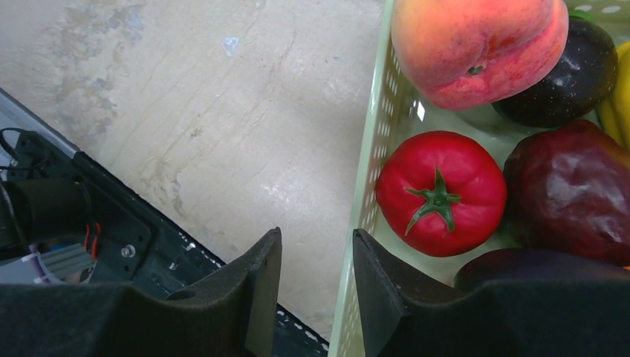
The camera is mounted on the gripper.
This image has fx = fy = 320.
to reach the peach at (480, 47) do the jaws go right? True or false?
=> true
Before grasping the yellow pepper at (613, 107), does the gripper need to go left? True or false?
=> false
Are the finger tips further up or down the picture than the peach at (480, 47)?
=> In the picture, the finger tips appear further down.
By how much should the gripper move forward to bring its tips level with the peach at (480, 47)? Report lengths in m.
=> Ignoring sideways offset, the peach at (480, 47) is ahead of the fingertips along the gripper's axis by 0.050 m.
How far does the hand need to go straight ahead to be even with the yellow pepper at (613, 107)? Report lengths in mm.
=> Projected onto the approach axis, the distance from the fingertips to the yellow pepper at (613, 107) comes to 77 mm.
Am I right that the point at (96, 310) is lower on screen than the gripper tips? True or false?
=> True.
